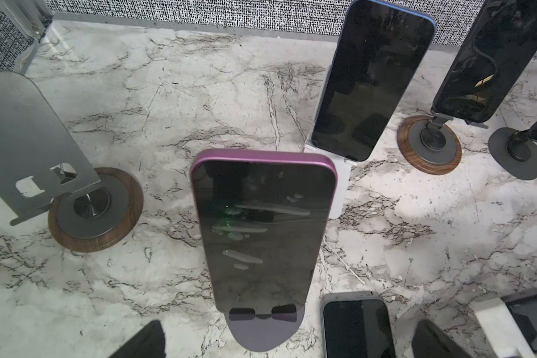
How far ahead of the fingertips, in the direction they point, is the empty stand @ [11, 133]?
13.9 centimetres forward.
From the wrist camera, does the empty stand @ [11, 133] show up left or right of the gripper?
Left, judging by the image.
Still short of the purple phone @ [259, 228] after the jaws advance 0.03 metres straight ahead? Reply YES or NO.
YES
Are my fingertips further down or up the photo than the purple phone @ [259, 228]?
In the photo, the fingertips appear further down.
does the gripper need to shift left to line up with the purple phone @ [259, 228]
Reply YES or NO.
YES
